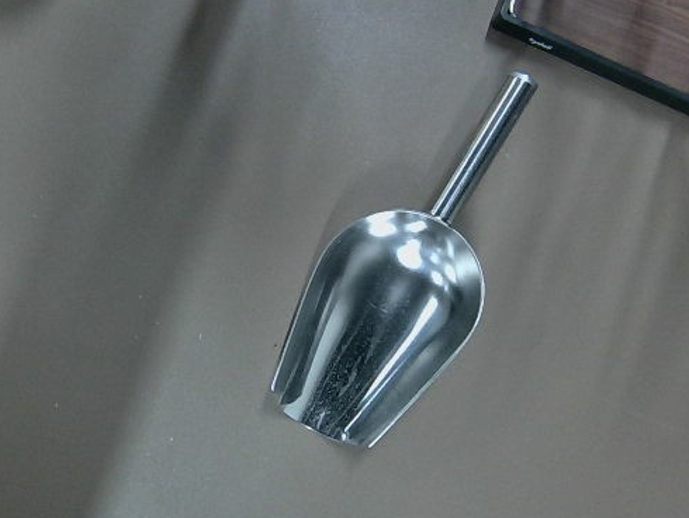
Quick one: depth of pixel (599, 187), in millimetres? Approx. 431 mm.
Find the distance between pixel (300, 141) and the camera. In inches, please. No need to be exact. Approx. 16 in.
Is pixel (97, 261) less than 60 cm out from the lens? Yep.
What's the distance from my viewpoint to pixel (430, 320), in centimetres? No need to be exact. Approx. 38 cm.
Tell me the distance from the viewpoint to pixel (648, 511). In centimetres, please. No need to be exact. Approx. 43 cm.
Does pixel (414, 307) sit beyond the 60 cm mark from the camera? Nope.
